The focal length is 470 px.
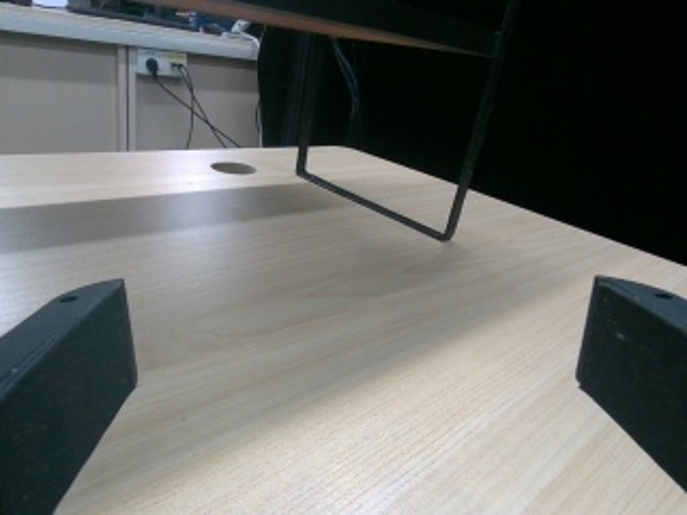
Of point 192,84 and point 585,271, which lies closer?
point 585,271

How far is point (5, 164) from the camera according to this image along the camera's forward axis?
1.513 feet

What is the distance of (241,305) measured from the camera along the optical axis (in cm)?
28.3

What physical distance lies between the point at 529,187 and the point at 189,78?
1.21 meters

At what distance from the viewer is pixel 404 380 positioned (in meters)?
0.24

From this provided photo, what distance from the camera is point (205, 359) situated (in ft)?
0.75

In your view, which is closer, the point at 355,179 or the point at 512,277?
the point at 512,277

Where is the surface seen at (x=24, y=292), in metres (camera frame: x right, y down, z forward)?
(-0.182, 0.020, 0.254)

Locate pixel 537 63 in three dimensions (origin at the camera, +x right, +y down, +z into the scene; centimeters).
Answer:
(44.7, -44.9, 109.8)

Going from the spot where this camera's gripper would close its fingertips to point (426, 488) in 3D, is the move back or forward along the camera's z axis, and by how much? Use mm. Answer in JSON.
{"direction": "forward", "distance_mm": 66}

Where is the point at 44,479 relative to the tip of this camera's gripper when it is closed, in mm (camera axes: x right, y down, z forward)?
(-46, 24, -51)

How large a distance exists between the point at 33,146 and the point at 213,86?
65.2 centimetres

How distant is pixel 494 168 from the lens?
3.960 feet

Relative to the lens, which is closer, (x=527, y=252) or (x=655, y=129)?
(x=527, y=252)

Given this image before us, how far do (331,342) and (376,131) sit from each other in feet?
4.22

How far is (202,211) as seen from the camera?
0.42 m

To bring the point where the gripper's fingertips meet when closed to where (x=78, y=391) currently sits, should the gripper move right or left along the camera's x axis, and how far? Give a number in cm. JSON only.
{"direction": "left", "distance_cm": 4.5}

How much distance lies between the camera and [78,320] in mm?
71

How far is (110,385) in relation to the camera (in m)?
0.08

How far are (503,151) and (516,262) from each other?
0.83 metres

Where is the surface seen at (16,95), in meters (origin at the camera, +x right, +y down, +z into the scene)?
(-0.960, -0.476, 1.308)

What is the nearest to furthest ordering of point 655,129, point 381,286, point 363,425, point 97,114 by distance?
point 363,425, point 381,286, point 655,129, point 97,114

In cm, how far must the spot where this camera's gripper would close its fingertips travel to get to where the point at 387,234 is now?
33.8

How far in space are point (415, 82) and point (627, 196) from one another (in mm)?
628

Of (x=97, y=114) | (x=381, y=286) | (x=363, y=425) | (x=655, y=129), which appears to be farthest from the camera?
(x=97, y=114)

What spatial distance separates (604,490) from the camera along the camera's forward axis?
0.640 ft

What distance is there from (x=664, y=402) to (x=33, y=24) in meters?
1.63
